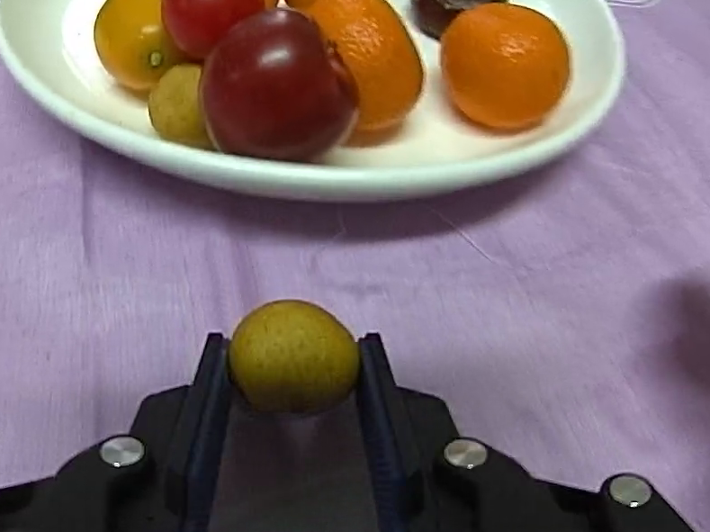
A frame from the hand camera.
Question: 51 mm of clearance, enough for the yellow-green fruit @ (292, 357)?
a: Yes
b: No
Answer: a

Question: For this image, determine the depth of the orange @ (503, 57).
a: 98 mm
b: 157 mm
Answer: b

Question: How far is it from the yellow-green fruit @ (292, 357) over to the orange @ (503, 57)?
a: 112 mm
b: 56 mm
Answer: a

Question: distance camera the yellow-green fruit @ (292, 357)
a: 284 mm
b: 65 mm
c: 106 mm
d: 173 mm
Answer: c

